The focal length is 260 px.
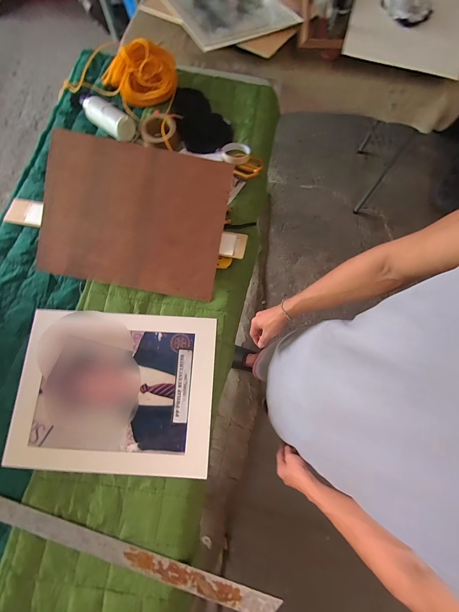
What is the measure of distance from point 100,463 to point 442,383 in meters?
0.640

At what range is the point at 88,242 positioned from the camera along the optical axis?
2.114ft

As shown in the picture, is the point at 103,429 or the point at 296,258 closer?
the point at 103,429

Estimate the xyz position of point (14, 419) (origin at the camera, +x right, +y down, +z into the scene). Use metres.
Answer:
(-0.483, 0.256, 0.574)

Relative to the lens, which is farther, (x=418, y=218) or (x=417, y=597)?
(x=418, y=218)

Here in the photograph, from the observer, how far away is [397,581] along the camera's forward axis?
29.7cm

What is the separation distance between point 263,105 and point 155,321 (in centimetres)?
80.2

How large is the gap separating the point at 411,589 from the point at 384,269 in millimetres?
377

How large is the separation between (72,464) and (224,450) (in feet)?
2.638

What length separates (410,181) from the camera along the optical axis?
159.7 cm

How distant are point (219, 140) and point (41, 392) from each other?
86.3cm

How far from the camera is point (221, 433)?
123.0cm

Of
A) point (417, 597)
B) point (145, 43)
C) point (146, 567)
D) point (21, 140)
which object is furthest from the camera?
point (21, 140)

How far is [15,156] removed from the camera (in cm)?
174.6

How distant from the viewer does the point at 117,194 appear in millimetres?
629

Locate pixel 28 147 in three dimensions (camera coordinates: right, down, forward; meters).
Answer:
(-1.450, -1.142, 1.838)

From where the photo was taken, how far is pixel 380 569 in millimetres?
324

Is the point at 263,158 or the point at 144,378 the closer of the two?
the point at 144,378

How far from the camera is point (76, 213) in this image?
2.067ft

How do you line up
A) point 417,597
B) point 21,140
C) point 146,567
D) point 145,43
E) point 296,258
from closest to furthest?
point 417,597
point 146,567
point 145,43
point 296,258
point 21,140

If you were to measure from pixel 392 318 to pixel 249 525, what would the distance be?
132.7cm

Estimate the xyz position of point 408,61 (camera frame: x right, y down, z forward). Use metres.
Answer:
(0.550, -0.751, 0.784)

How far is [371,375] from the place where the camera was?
272mm
